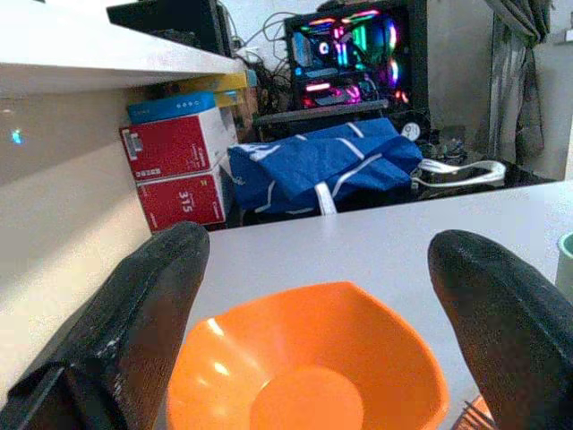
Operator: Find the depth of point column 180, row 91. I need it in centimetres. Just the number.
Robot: 79.3
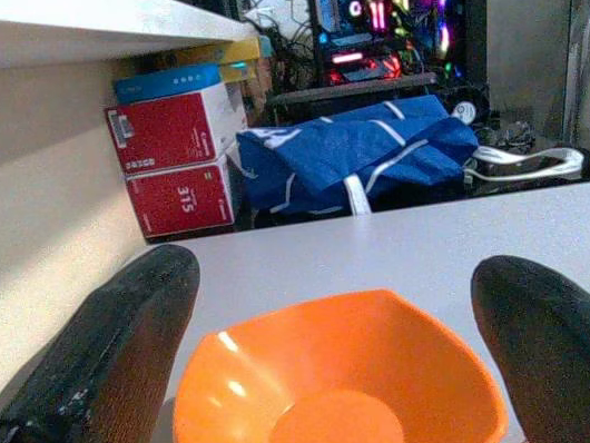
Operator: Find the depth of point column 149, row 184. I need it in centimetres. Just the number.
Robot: 70.8
